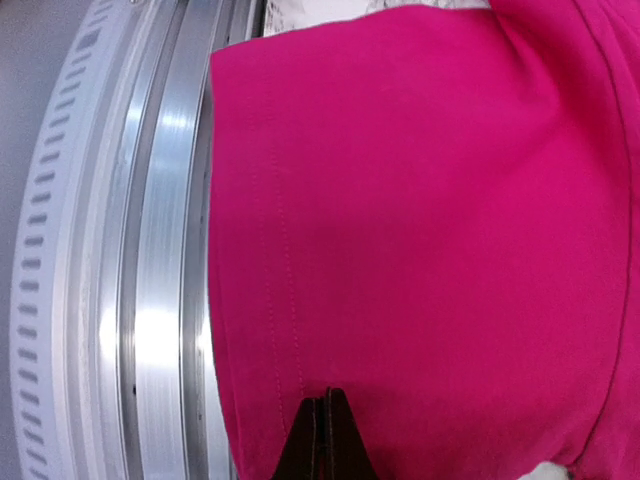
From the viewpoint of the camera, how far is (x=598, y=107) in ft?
0.317

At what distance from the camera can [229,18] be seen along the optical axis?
14.0 cm

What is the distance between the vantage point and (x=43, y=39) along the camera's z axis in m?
0.171

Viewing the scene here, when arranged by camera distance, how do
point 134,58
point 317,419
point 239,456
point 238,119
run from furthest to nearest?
point 134,58
point 238,119
point 239,456
point 317,419

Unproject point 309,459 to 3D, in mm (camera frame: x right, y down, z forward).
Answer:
(-1, 46, 62)

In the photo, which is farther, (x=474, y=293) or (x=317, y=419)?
(x=474, y=293)

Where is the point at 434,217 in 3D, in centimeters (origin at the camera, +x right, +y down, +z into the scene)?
(4.0, -0.7, 10.7)

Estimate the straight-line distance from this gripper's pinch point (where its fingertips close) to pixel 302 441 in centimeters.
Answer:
2.6

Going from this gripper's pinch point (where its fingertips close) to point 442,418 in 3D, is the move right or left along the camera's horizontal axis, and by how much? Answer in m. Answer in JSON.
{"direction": "right", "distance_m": 0.040}

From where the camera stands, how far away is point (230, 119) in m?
0.121

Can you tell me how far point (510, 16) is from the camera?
115mm

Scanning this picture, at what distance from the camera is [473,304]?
10.0 cm

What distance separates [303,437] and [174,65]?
6.12 inches

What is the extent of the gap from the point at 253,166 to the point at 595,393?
0.150 meters

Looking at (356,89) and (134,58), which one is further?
(134,58)

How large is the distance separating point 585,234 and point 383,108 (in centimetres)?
8.9

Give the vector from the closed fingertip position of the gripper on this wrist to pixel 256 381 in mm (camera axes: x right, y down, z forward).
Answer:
(-19, -6, 10)

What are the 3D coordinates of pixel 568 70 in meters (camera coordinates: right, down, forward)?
(0.106, -0.069, 0.103)

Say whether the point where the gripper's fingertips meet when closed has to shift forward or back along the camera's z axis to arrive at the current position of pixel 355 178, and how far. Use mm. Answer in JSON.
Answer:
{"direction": "forward", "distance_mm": 18}

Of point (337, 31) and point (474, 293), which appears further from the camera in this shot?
point (337, 31)

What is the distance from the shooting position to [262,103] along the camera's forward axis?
0.121m

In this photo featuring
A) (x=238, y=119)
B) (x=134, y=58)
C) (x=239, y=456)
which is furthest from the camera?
(x=134, y=58)

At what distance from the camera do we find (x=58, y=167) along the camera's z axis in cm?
13.6

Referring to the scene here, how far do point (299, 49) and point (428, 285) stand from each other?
0.102 metres

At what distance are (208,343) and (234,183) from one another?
5.5cm

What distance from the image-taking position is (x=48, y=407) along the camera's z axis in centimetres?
11.1

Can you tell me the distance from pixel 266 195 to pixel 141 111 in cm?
7.7
